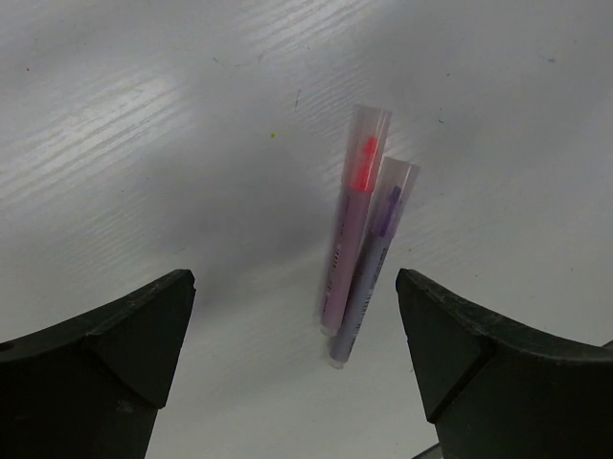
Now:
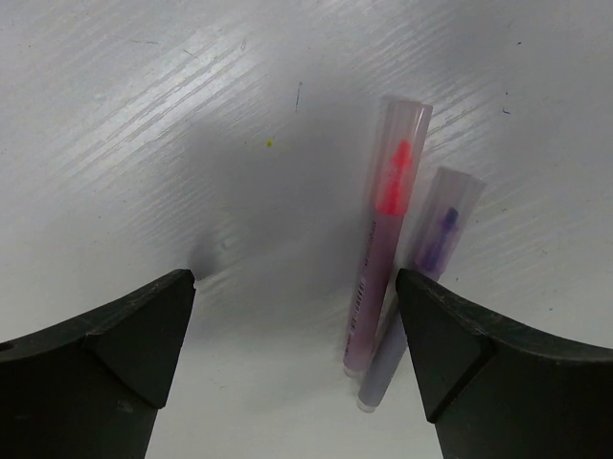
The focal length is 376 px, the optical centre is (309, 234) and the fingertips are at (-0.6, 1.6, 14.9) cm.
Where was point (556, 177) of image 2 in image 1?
[470, 169]
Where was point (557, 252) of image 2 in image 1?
[478, 230]
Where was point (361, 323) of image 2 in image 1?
[337, 285]
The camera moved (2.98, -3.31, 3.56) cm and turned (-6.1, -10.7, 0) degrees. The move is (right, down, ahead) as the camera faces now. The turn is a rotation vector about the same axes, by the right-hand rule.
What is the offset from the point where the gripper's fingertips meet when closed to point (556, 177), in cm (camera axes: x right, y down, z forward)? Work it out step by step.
Match in image 1: (470, 169)
Lens distortion: small
Without the rotation = (470, 169) rotated by (6.1, 10.7, 0) degrees = (567, 117)
Disparity in y = 117 - 177 = -60 px
Pixels from centre = 117 - 234 = -117 px
Depth = (focal length * move down - pixels from centre * move ahead) / disparity = (376 * (-3.31) - (-117) * 3.56) / (-60) = (-1244.56 - (-416.52)) / (-60) = -828.04 / (-60) = 13.8 cm
Right of the camera = (x - centre x) * depth / focal length = (556 - 309) * 13.8 / 376 = 9.1 cm
Down from the camera = (y - centre y) * depth / focal length = (177 - 234) * 13.8 / 376 = -2.1 cm
Offset = (right, down, depth) - fingertips = (9.1, -2.1, 13.8) - (-0.6, 1.6, 14.9) = (9.7, -3.7, -1.1) cm
Between the fingers? no
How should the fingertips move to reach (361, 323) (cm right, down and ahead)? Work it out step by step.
Match in image 1: (337, 285)
Lens distortion: small
Without the rotation = (337, 285) rotated by (6.1, 10.7, 0) degrees = (409, 246)
Disparity in y = 246 - 323 = -77 px
Pixels from centre = 246 - 234 = 12 px
Depth = (focal length * move down - pixels from centre * move ahead) / disparity = (376 * (-3.31) - 12 * 3.56) / (-77) = (-1244.56 - 42.72) / (-77) = -1287.28 / (-77) = 16.7 cm
Right of the camera = (x - centre x) * depth / focal length = (361 - 309) * 16.7 / 376 = 2.3 cm
Down from the camera = (y - centre y) * depth / focal length = (323 - 234) * 16.7 / 376 = 4.0 cm
Offset = (right, down, depth) - fingertips = (2.3, 4.0, 16.7) - (-0.6, 1.6, 14.9) = (2.9, 2.4, 1.8) cm
Between the fingers? no
